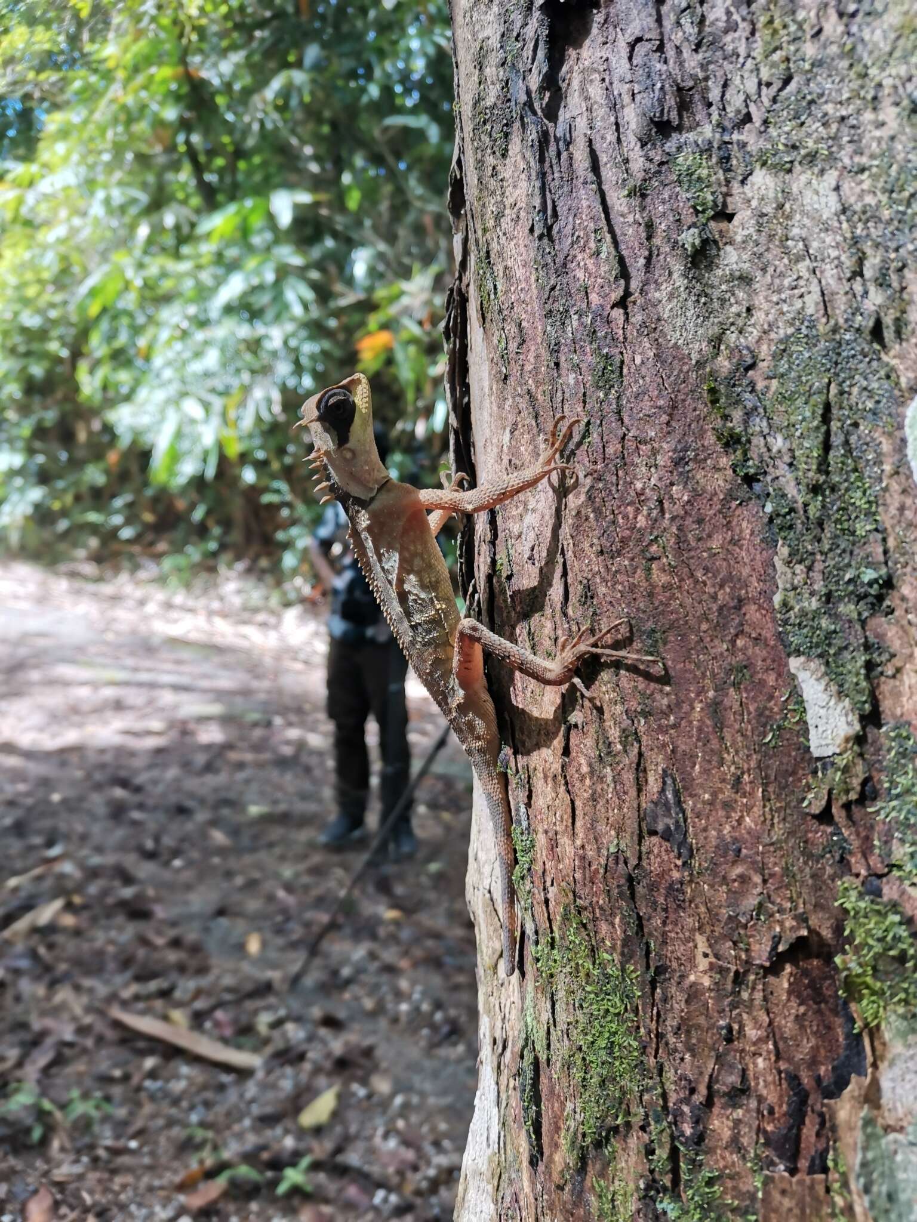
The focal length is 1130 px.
length the blurred person standing please
Roughly is fine.
Answer:
1.6 m
